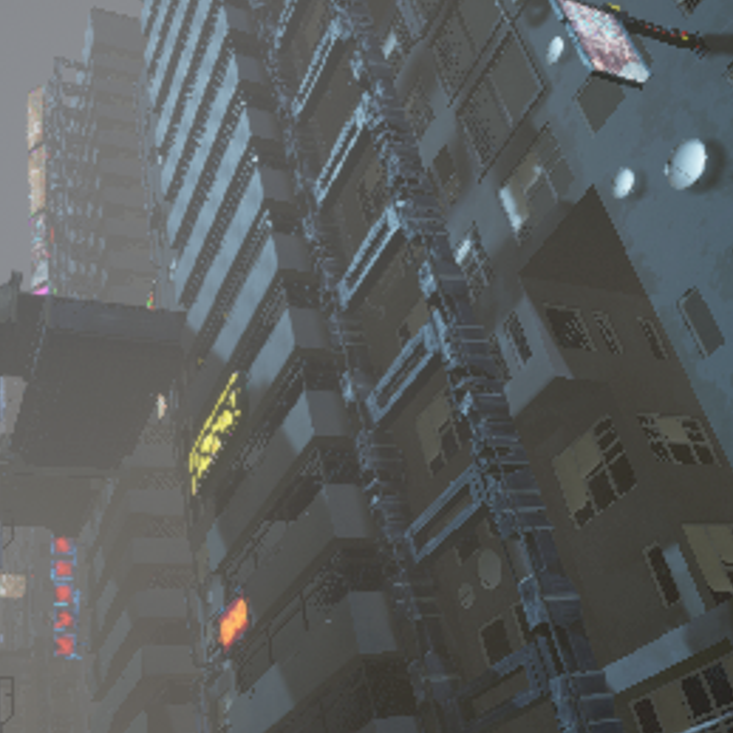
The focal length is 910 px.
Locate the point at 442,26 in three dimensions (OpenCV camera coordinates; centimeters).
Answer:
(209, -963, 2628)

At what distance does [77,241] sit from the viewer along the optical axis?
70.4m

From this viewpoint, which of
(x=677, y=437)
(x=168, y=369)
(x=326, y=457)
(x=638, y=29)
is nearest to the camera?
(x=638, y=29)

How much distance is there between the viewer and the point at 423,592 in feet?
70.4

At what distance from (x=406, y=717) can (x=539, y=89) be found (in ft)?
49.1

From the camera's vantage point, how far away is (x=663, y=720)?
710 inches

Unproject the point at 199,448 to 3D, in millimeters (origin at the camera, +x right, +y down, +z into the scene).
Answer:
(-6055, 2982, 32055)

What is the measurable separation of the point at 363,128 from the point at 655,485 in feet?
41.9

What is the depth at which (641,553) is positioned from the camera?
19776 mm

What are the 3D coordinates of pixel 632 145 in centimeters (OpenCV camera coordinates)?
(541, -450, 1909)

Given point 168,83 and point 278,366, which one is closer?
point 278,366

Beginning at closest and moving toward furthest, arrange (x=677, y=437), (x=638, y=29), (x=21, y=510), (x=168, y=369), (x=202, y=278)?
(x=638, y=29)
(x=677, y=437)
(x=202, y=278)
(x=168, y=369)
(x=21, y=510)

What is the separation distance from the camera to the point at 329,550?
76.2 ft

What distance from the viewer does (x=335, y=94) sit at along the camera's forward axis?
106 ft

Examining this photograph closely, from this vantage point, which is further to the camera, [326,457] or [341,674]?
[326,457]

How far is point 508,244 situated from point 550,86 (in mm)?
3764

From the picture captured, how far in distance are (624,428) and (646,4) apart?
8.93 metres

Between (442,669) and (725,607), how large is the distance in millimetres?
6901

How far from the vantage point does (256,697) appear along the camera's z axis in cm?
2609

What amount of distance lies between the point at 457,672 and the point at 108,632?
1499 inches

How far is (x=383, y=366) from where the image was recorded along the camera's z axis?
27432 mm

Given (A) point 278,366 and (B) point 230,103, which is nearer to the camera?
(A) point 278,366

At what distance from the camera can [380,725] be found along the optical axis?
790 inches
